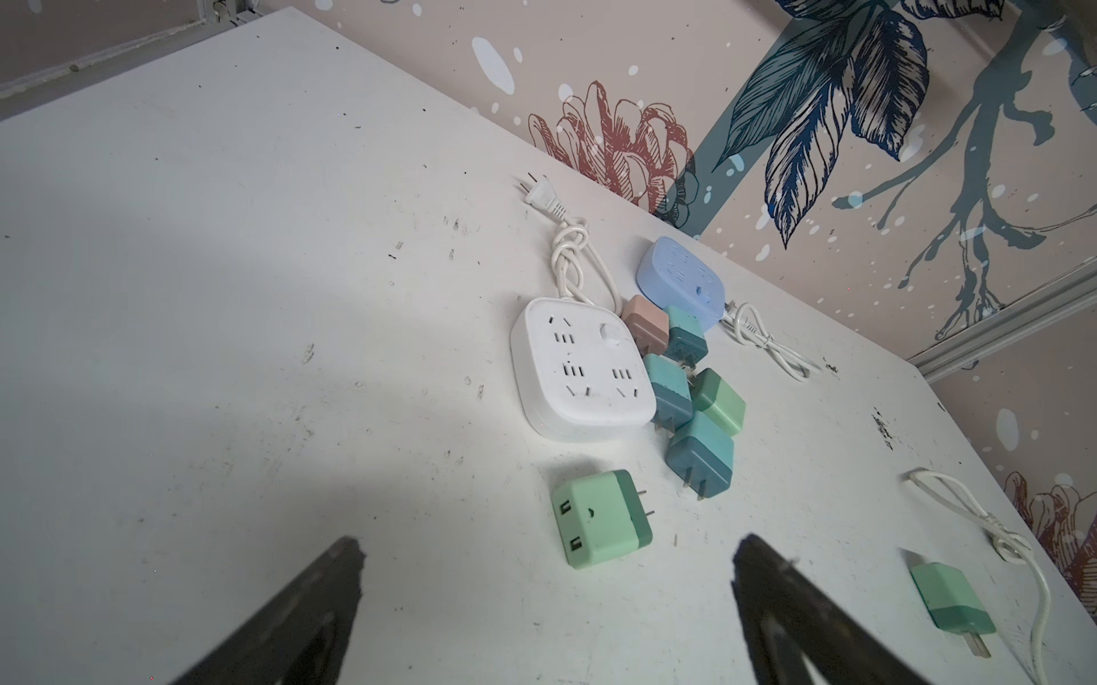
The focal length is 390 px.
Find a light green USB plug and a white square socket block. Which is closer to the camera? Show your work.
Light green USB plug: pixel (957, 612), depth ~ 32.3 cm
White square socket block: pixel (584, 386), depth ~ 25.2 cm
Comparison: 25.2 < 32.3
Closer to the camera: white square socket block
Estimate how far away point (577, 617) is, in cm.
20.0
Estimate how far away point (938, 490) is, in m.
0.483
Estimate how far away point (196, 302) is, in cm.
20.0
